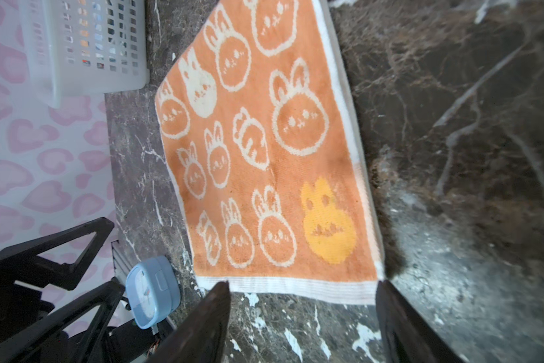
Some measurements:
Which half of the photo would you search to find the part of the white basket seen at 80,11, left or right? left
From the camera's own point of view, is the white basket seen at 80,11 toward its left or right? left
